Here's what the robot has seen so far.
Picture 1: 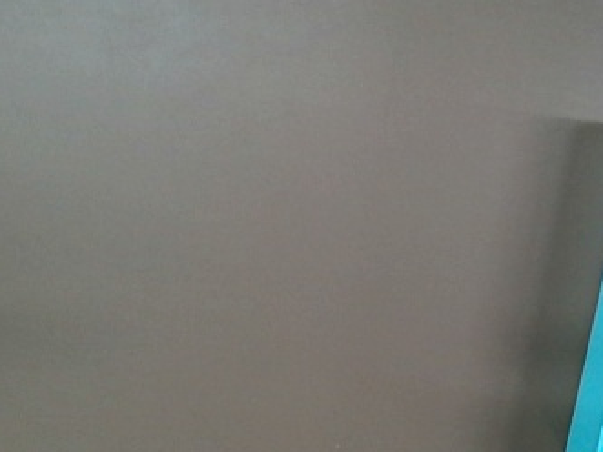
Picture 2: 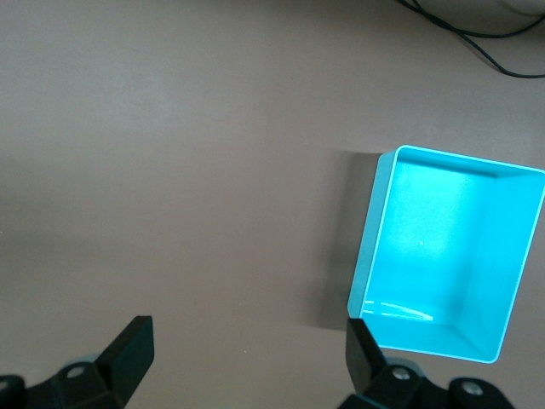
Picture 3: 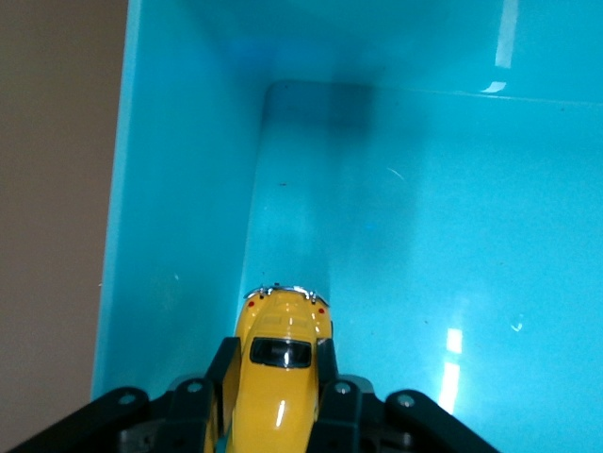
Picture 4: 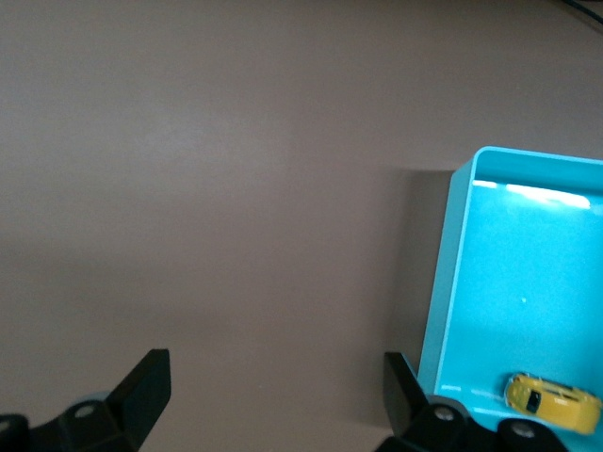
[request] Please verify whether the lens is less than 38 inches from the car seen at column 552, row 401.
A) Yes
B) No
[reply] A
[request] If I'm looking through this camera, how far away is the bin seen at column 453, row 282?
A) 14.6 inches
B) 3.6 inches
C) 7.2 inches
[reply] A
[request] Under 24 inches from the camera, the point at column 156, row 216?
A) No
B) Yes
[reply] B
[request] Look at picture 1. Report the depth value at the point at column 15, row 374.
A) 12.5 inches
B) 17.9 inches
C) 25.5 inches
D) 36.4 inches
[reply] C
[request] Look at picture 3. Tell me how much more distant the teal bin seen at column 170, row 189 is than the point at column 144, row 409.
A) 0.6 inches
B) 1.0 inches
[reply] B
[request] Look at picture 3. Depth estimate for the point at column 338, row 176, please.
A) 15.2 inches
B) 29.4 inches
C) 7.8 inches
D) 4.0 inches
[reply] C
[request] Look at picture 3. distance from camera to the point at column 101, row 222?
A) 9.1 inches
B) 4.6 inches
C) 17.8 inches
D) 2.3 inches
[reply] A
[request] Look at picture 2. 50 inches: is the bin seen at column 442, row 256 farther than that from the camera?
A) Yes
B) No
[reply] B
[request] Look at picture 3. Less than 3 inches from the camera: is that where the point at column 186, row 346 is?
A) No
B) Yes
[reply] A
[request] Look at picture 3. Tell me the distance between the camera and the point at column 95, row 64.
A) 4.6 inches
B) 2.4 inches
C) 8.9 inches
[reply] C
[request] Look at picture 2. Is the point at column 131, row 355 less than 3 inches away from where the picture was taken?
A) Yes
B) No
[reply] B
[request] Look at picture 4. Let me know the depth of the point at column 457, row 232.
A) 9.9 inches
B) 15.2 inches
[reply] B
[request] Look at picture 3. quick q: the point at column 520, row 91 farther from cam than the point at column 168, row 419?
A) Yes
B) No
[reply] A
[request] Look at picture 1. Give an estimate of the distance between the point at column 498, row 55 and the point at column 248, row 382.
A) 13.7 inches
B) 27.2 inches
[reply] A
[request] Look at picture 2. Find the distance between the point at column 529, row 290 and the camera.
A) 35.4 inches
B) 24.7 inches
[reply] B
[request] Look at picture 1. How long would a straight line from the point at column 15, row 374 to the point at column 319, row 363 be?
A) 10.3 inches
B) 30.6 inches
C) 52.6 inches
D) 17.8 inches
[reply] A
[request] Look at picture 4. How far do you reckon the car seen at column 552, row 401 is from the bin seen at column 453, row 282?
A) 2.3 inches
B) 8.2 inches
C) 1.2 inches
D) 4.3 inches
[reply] B
